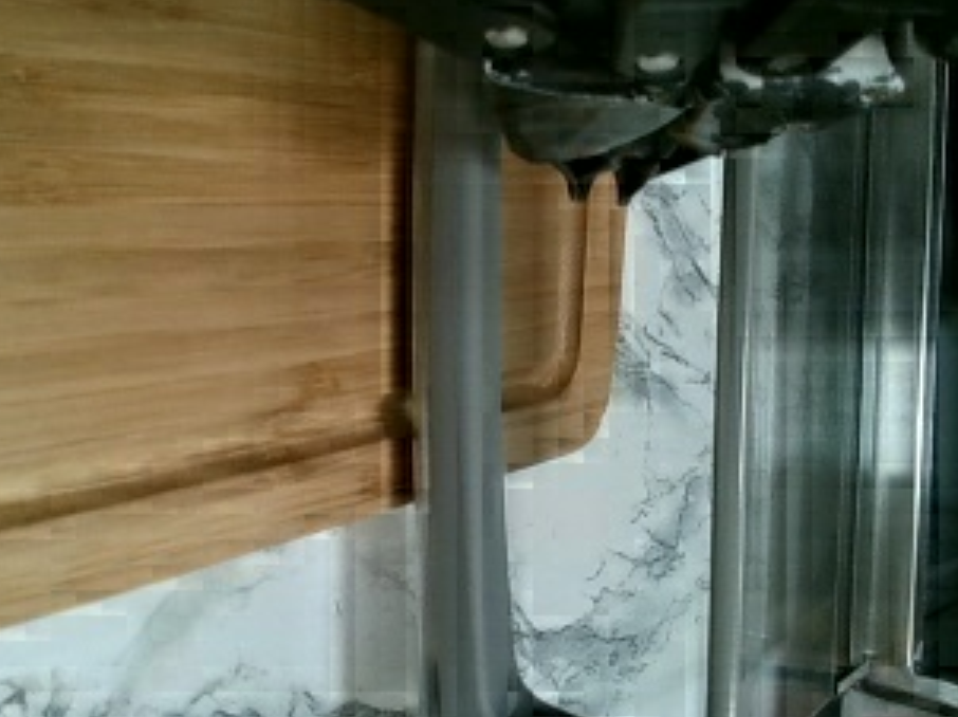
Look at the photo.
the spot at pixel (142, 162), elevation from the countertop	2.0 centimeters
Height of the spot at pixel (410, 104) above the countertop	2.1 centimeters
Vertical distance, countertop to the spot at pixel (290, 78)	2.1 centimeters
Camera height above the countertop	16.8 centimeters
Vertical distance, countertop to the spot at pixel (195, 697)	0.0 centimeters
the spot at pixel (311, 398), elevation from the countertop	1.9 centimeters
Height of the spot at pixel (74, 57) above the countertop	2.0 centimeters
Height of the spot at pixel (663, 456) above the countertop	0.0 centimeters
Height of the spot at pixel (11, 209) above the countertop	2.0 centimeters
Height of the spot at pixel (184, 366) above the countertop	2.0 centimeters
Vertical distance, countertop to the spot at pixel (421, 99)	2.6 centimeters
